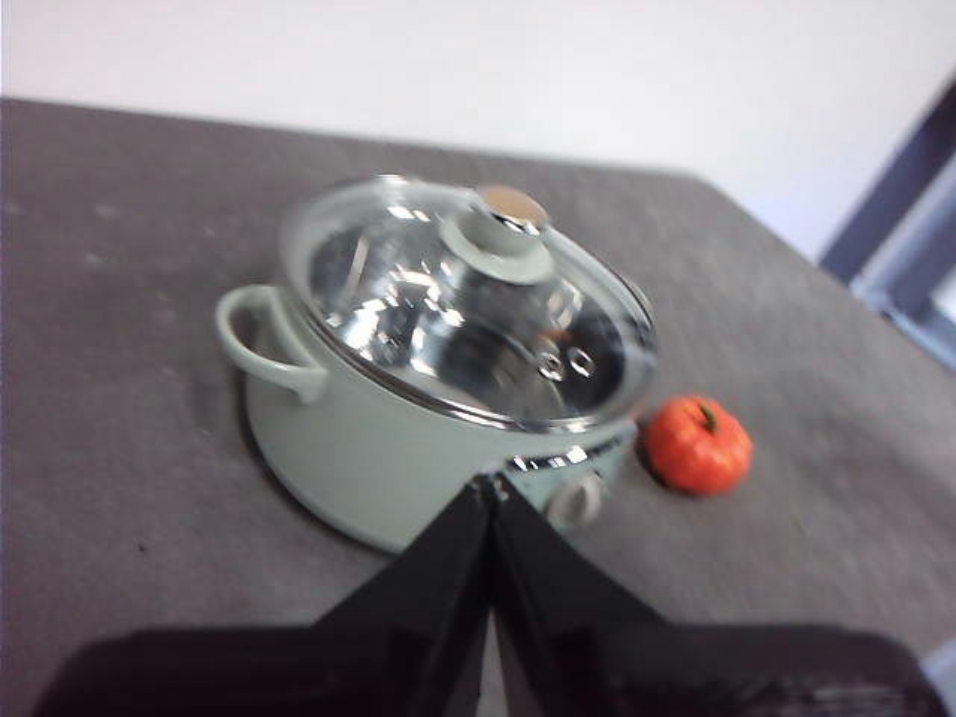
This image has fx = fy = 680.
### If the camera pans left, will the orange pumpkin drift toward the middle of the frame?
No.

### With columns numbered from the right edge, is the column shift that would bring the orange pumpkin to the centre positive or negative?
Positive.

